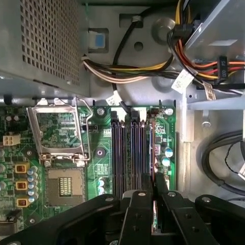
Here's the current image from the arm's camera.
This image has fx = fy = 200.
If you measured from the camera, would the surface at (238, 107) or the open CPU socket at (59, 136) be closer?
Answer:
The surface at (238, 107), it seems.
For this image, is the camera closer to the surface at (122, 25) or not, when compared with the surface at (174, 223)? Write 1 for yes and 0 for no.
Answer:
0
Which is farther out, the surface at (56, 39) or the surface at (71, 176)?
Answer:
The surface at (71, 176) is further.
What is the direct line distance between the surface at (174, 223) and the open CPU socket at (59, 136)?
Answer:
I'd say 16.3 cm.
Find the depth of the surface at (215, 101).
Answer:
The depth is 13.4 cm.
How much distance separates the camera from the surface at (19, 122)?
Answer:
Looks like 21.8 cm.
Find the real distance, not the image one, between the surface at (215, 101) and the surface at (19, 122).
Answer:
approx 19.1 cm
